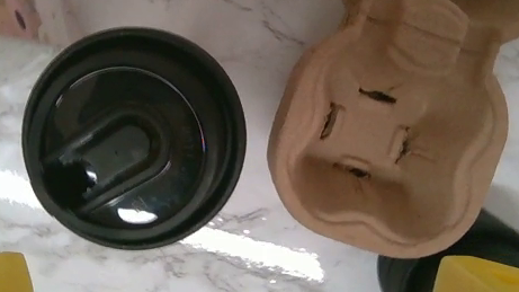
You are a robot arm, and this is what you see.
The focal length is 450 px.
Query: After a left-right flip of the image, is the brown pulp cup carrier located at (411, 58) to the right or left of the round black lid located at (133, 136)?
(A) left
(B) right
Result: A
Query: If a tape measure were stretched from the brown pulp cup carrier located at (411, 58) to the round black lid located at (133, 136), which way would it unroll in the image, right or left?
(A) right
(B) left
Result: B
